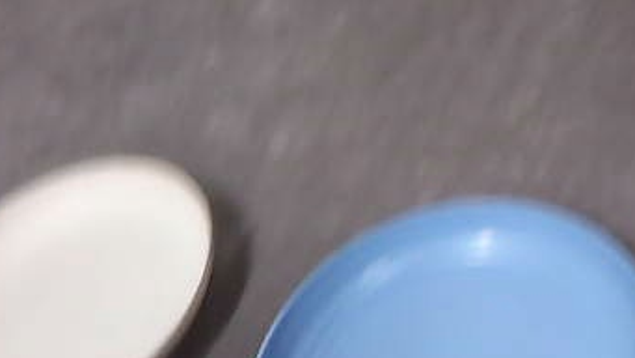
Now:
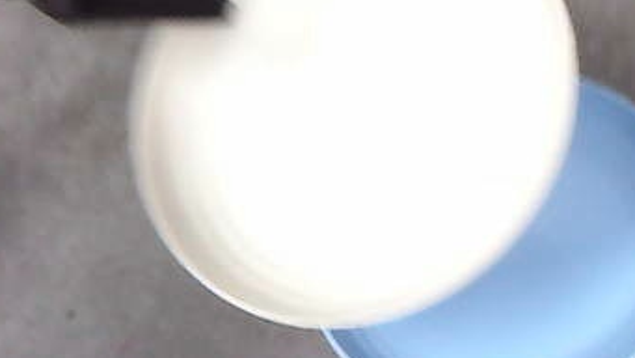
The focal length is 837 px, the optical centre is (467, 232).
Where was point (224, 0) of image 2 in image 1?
moved
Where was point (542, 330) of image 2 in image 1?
out of view
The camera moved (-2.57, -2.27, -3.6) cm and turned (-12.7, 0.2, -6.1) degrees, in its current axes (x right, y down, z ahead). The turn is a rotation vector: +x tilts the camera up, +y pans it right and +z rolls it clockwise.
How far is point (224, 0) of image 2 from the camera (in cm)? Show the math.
Same point in image 1: it moved, so can't triangulate
Depth by eye ≈ 36.2 cm
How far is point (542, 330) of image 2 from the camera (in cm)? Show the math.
Same point in image 1: out of view, so can't triangulate
Depth by eye ≈ 41.4 cm
